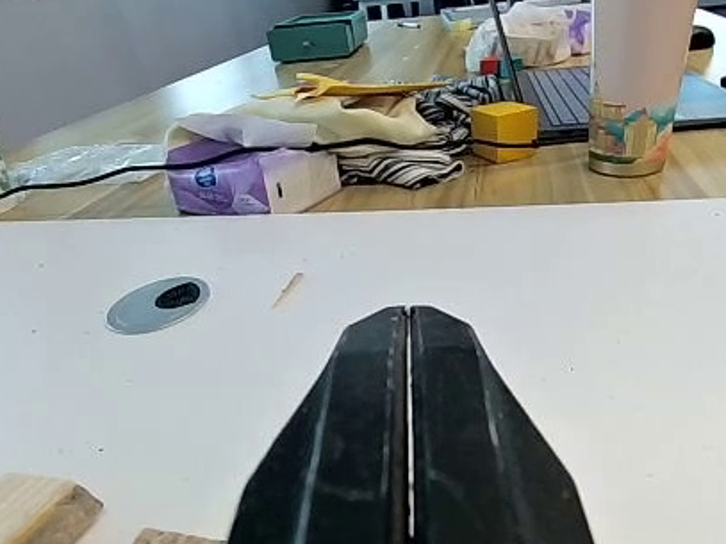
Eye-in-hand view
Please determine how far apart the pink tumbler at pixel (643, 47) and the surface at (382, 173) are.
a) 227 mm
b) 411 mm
a) 227 mm
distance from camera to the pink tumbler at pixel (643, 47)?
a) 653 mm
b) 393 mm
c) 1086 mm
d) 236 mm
b) 393 mm
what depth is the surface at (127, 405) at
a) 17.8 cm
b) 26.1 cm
b) 26.1 cm
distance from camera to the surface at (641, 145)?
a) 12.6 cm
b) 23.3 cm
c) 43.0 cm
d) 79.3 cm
c) 43.0 cm
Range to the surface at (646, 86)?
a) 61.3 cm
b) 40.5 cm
b) 40.5 cm
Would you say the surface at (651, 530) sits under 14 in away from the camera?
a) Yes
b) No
a) Yes
